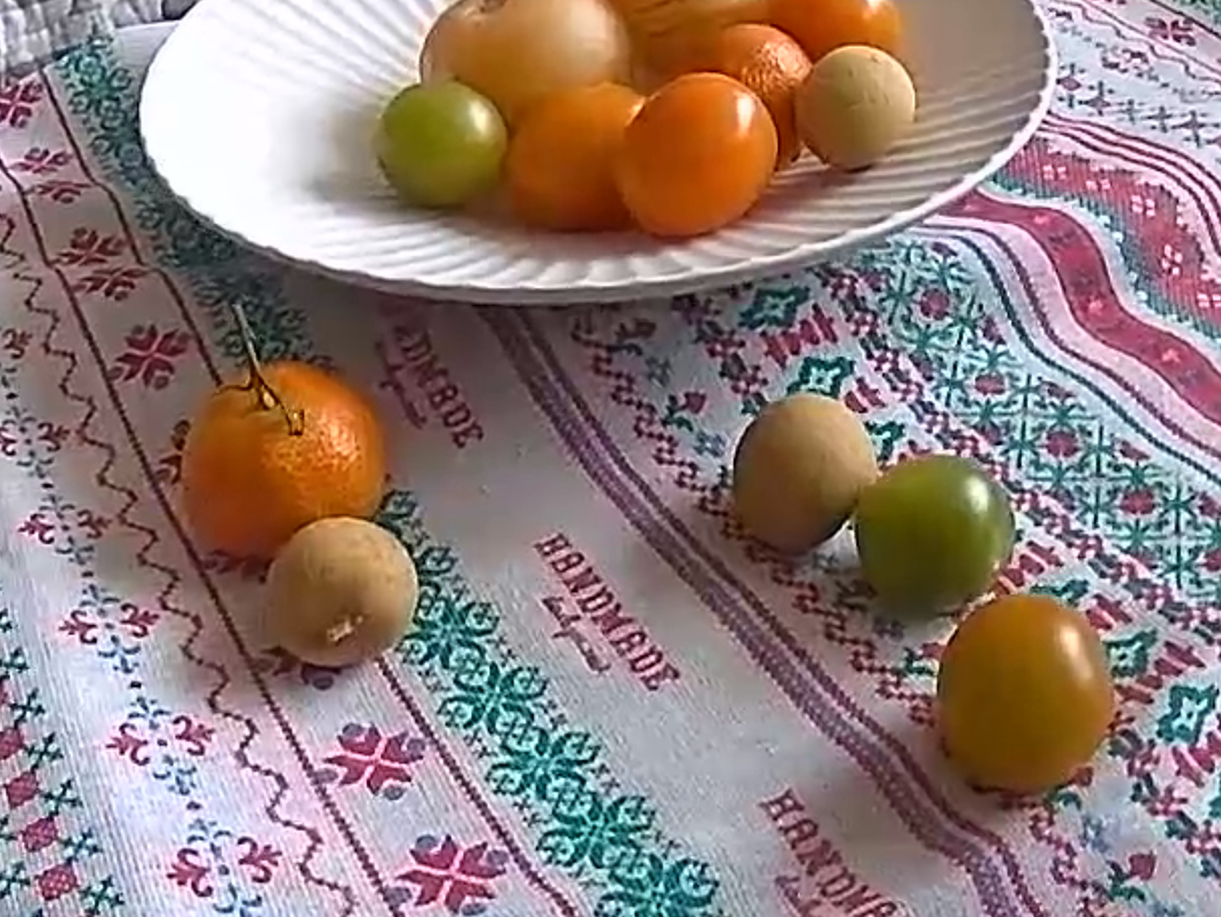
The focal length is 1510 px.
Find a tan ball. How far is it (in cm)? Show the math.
Location: (339, 591)
Opposite edges: (262, 593), (418, 593)
Size in the image = 418 - 262 = 156 px
Actual size ≈ 2.6 cm
Distance from the camera = focal length * actual size / size in the image = 1510 * 2.6 / 156 = 25.2 cm
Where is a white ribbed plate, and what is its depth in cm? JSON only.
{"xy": [268, 132], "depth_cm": 33.9}
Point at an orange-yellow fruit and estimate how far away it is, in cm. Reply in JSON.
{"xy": [1020, 690], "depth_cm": 22.0}
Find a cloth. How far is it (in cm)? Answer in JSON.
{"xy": [569, 837], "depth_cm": 23.4}
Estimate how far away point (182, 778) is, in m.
0.242
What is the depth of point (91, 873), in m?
0.225
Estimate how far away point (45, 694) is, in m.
0.251
